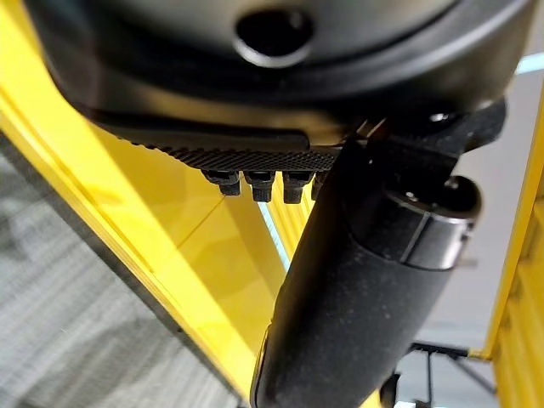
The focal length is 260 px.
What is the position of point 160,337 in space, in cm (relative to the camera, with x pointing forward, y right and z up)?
(76.7, -37.1, -36.4)

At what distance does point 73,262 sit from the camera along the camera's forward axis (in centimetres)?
57.4

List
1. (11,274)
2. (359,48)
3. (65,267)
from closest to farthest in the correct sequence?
(359,48) < (11,274) < (65,267)

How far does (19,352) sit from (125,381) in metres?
0.27

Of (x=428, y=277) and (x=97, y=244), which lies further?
(x=97, y=244)

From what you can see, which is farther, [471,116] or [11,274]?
[11,274]

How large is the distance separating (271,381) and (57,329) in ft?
2.25

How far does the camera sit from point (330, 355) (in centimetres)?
7.8

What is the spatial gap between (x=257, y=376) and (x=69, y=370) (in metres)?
0.71

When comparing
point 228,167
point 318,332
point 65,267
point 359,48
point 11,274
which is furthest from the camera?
point 65,267

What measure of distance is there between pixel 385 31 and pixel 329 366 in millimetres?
85

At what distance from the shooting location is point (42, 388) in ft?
1.69

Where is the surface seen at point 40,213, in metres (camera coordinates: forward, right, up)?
(0.524, -0.501, 0.002)

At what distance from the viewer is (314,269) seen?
72 millimetres

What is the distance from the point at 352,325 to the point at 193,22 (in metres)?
0.08

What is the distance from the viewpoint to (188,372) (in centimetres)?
86.0

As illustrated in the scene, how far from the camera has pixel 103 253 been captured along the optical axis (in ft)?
2.06

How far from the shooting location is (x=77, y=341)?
57.6cm

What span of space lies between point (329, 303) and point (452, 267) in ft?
0.10

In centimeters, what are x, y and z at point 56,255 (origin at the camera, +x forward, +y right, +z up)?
(54.6, -48.7, -8.7)

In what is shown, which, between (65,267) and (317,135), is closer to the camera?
(317,135)

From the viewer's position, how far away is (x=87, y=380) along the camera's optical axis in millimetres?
591

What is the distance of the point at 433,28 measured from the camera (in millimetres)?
42
